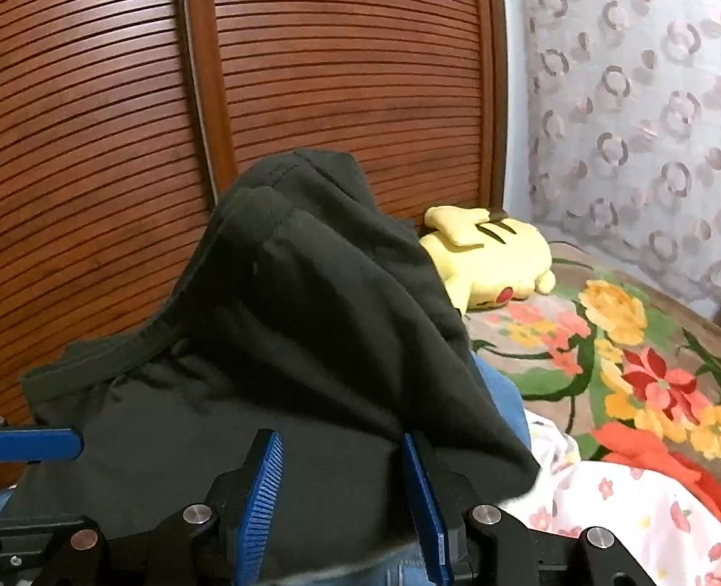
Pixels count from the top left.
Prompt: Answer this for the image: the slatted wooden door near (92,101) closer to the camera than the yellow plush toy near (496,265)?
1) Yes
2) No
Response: 1) Yes

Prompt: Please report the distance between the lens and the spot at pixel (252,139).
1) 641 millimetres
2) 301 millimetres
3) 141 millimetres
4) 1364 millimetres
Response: 1) 641 millimetres

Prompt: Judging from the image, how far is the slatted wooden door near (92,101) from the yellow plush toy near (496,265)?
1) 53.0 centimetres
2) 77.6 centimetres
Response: 2) 77.6 centimetres

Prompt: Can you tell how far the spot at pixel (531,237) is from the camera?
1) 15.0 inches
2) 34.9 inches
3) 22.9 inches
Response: 2) 34.9 inches

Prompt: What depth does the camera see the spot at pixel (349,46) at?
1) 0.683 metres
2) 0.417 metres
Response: 1) 0.683 metres

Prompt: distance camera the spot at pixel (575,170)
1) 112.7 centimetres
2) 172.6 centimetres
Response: 2) 172.6 centimetres

